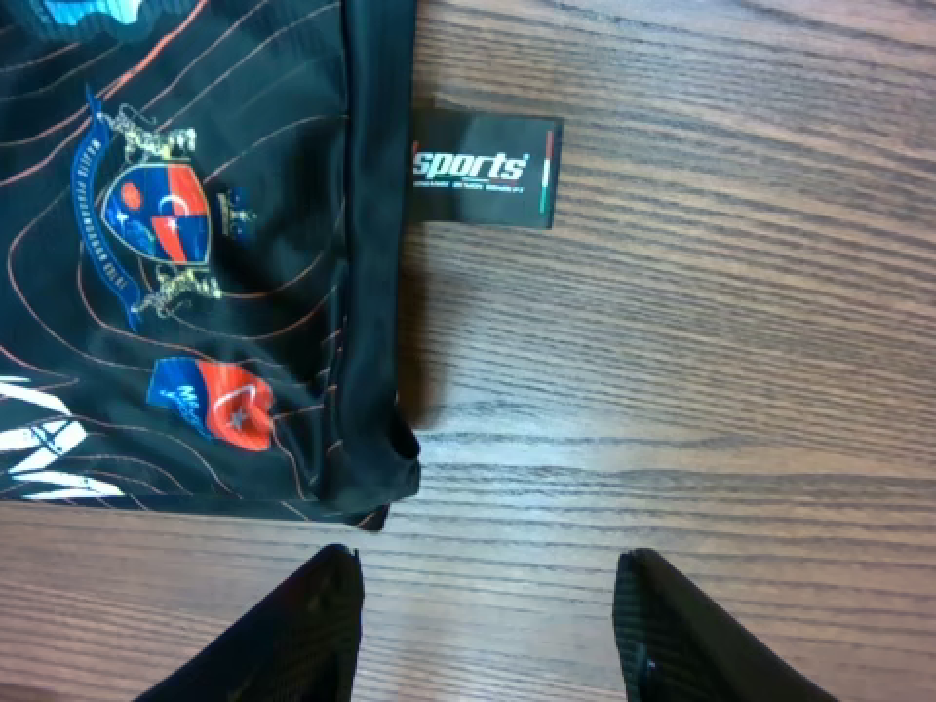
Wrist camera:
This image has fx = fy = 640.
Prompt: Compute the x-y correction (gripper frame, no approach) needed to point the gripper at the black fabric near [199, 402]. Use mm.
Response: It's 84 millimetres left and 20 millimetres down.

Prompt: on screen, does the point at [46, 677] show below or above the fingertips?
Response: In the 2D image, the point at [46, 677] is below the fingertips.

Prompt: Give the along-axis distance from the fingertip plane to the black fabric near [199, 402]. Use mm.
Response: 90 millimetres from the fingertips.

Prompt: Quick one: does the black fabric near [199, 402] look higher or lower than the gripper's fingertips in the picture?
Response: The black fabric near [199, 402] is higher in the picture.

